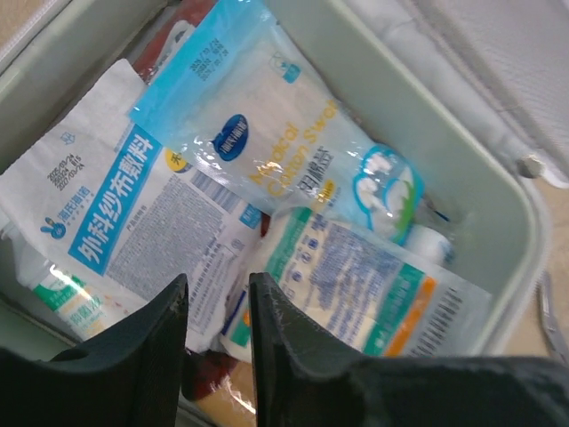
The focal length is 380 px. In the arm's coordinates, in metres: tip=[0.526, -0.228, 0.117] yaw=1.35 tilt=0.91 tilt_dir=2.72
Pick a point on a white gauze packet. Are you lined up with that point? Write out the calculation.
White gauze packet: pixel (121, 213)
Spot straight below the gripper: (209, 272)
Error right in the picture ≈ -0.041 m
Error up in the picture ≈ 0.028 m
Picture right, in the arm's axes = (cos(yaw), sin(yaw)) = (cos(1.35), sin(1.35)) = (0.219, 0.976)
Picture up, in the arm's axes = (-sin(yaw), cos(yaw)) = (-0.976, 0.219)
Move = error right × picture right + error up × picture up = -0.041 × (0.219, 0.976) + 0.028 × (-0.976, 0.219) = (-0.036, -0.034) m
New position = tip + move = (0.526, -0.228) + (-0.036, -0.034) = (0.490, -0.262) m
Distance to move = √((-0.036)² + (-0.034)²) = 0.050 m
Lined up (within 0.02 m)? 0.050 ≥ 0.02, so no
